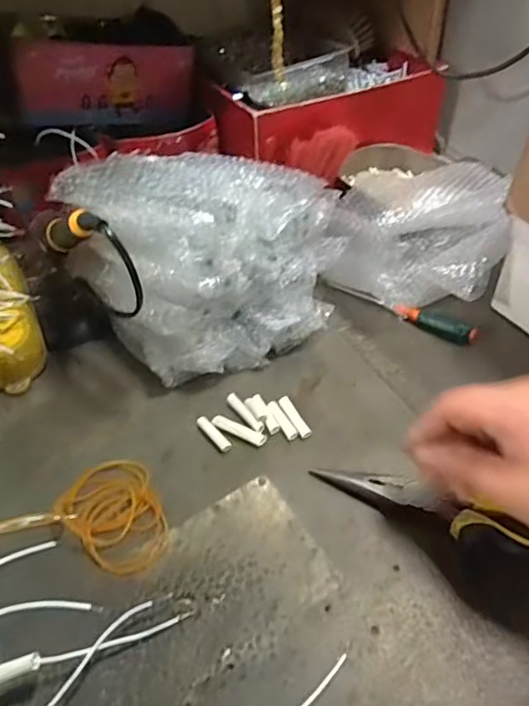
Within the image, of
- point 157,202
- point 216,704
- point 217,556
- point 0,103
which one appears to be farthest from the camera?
point 0,103

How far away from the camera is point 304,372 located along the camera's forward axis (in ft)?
1.44

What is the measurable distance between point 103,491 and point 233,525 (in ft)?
0.30

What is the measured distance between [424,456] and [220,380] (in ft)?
0.61

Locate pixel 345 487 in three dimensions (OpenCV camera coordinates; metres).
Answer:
(0.054, 0.090, 0.359)

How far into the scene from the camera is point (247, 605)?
30.2 cm

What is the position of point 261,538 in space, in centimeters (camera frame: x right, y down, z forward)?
(-0.2, 11.4, 33.1)

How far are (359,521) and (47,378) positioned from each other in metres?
0.27

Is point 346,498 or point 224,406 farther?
point 224,406

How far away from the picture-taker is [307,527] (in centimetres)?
33.9

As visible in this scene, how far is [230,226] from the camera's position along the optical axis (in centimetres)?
38.7

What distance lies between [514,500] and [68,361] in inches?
13.96

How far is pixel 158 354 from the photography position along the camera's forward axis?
41.9cm

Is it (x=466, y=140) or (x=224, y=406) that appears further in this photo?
(x=466, y=140)

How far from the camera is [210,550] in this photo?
327 mm

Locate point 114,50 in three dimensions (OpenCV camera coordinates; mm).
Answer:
(-165, -334, 593)

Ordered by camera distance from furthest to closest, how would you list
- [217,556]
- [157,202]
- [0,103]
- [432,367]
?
[0,103], [432,367], [157,202], [217,556]

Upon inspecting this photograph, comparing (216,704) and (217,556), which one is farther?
(217,556)

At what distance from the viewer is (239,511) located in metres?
0.35

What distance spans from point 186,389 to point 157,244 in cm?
11.5

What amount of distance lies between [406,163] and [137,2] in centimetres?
41.2

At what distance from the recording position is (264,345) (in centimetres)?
43.5

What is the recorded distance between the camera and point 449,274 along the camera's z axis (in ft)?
1.45
